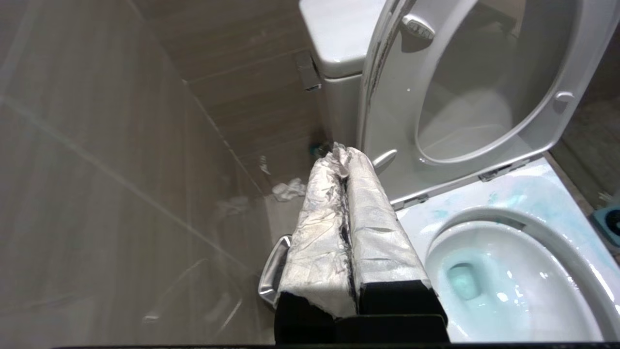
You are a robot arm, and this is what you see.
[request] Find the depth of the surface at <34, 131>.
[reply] Depth: 0.282 m.
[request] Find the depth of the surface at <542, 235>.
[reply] Depth: 0.642 m.
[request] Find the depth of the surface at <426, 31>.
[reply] Depth: 0.361 m.
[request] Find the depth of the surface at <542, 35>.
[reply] Depth: 0.403 m.
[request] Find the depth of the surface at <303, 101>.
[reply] Depth: 0.854 m.
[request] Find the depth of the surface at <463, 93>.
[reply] Depth: 0.465 m.
